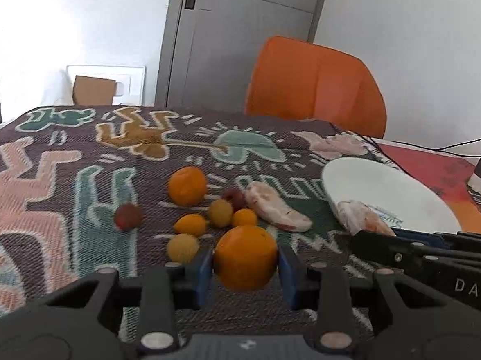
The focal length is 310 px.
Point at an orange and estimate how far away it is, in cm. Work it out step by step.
Location: (188, 184)
Endpoints: (167, 186), (206, 186)
Size in the image = 206 - 167 = 39 px
Actual size ~ 4.0 cm
Distance = focal length * actual size / size in the image = 310 * 4.0 / 39 = 31.8 cm
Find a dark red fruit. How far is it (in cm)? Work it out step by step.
Location: (128, 217)
Endpoints: (122, 204), (133, 228)
Size in the image = sqrt((133 - 122)**2 + (228 - 204)**2) = 26 px
Actual size ~ 2.3 cm
Distance = focal length * actual size / size in the image = 310 * 2.3 / 26 = 27.4 cm
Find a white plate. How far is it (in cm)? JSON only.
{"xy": [404, 202], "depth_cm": 40.3}
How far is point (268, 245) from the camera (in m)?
0.140
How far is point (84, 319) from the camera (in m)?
0.061
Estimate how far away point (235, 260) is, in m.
0.134
